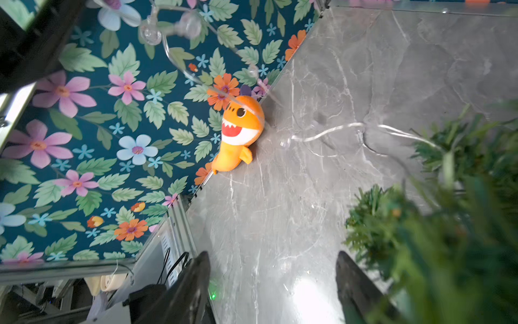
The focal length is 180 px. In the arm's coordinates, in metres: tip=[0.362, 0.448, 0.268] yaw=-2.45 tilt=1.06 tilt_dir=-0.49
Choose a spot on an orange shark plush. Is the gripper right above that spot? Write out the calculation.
Orange shark plush: at (243, 119)
Going straight down, the gripper lands at: (358, 260)
Offset right in the image ≈ -0.172 m
Offset up in the image ≈ 0.262 m
Image right, in the arm's axes = (cos(yaw), sin(yaw)) = (cos(-2.45), sin(-2.45)) = (-0.770, -0.638)
Image up, in the arm's axes = (-sin(yaw), cos(yaw)) = (0.638, -0.770)
Move = offset right × image right + offset up × image up = -0.172 × (-0.770, -0.638) + 0.262 × (0.638, -0.770) = (0.300, -0.092) m
Target = tip + move = (0.362, 0.448) + (0.300, -0.092) = (0.662, 0.356) m
Distance to move = √(0.300² + (-0.092)²) = 0.314 m
Lined up (within 0.02 m)? 0.314 ≥ 0.02, so no
